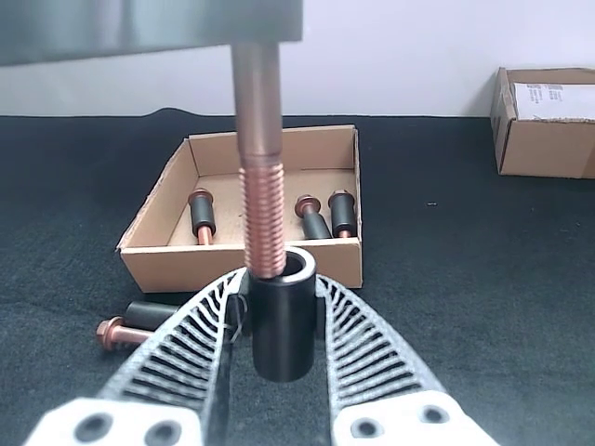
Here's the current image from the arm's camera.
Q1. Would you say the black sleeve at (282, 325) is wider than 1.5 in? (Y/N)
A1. N

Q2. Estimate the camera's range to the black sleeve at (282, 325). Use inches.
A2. ~4.6 in

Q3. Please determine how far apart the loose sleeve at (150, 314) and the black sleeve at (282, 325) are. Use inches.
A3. ~6.9 in

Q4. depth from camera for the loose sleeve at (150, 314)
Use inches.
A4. ~10.4 in

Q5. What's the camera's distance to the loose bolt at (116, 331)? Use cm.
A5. ~26.4 cm

